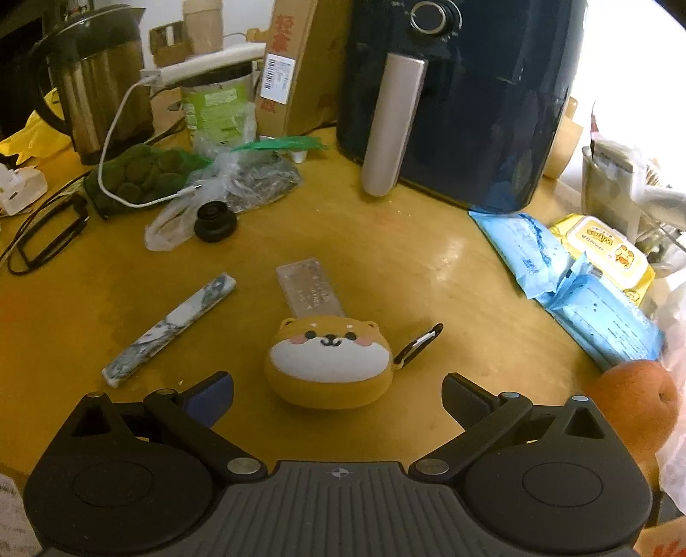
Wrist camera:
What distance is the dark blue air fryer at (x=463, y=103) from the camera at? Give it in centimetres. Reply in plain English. It's 23.5 cm away.
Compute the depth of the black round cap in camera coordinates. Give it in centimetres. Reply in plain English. Close to 25.7 cm.
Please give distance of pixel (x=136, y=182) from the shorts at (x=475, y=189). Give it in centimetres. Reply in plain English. I can't tell, because I don't see any shorts.
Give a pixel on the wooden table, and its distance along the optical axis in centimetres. (x=407, y=266), 26.4 cm
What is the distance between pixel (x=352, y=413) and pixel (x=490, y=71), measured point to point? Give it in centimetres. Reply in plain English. Around 29.1 cm, point to point.
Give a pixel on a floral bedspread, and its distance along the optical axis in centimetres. The camera can't see the floral bedspread from here.
